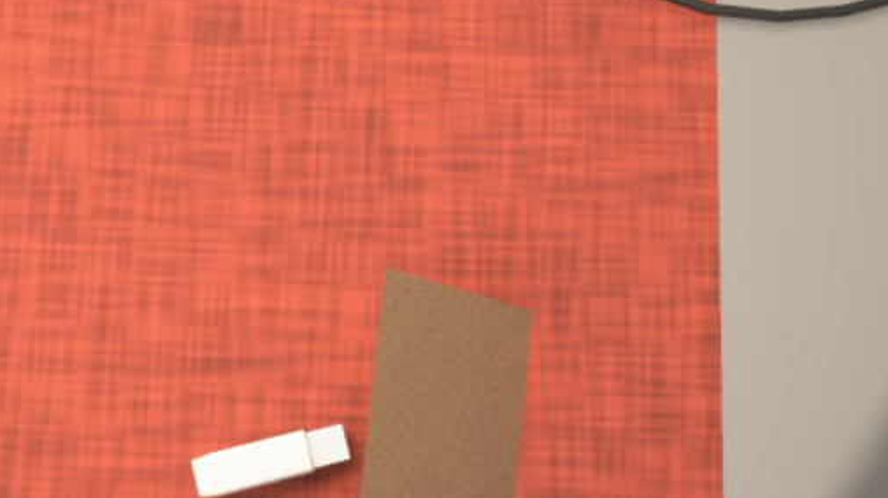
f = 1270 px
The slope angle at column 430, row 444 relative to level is 46°.
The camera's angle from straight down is 12°.
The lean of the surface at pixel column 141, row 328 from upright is 90°.
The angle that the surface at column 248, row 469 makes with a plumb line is 90°.
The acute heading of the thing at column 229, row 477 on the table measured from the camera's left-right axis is 15°.
